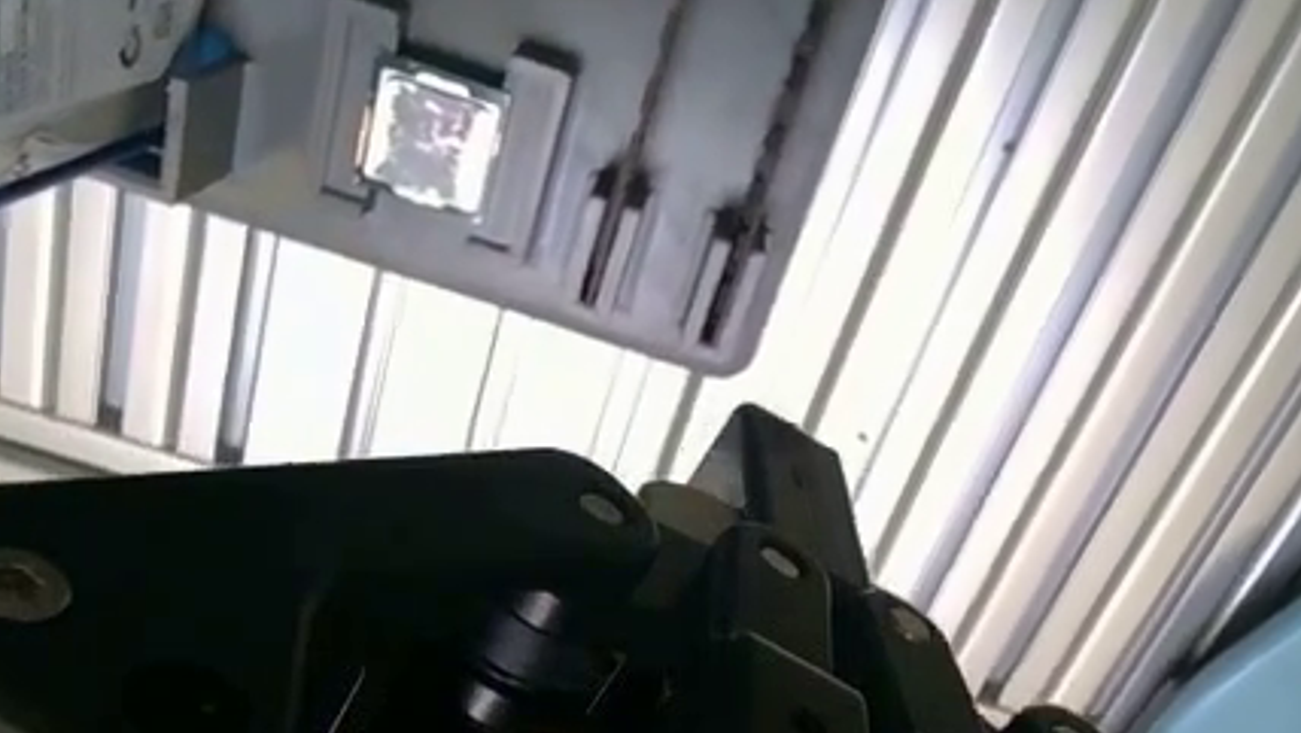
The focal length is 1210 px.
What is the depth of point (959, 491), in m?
0.396
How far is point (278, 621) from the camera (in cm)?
8.1
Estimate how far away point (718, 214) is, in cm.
34.4
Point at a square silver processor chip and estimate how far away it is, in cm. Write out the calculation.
Pixel: (436, 123)
Edge pixels: (413, 203), (450, 74)
Apparent size = sqrt((450 - 413)^2 + (203 - 74)^2) = 134 px
Actual size: about 3.6 cm
Distance from the camera = focal length * actual size / apparent size = 1210 * 3.6 / 134 = 32.5 cm
